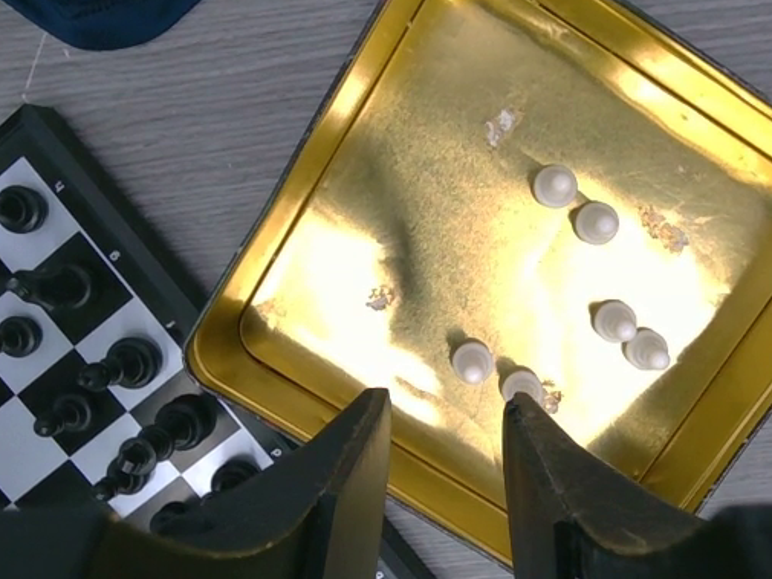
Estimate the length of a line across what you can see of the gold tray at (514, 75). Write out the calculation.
Physical size ≈ 17.1 cm
Opposite edges: (412, 505), (684, 45)
Size in the image = sqrt((684 - 412)^2 + (505 - 45)^2) = 534 px
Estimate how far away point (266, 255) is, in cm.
25.1
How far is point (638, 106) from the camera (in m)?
0.241
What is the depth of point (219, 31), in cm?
24.6
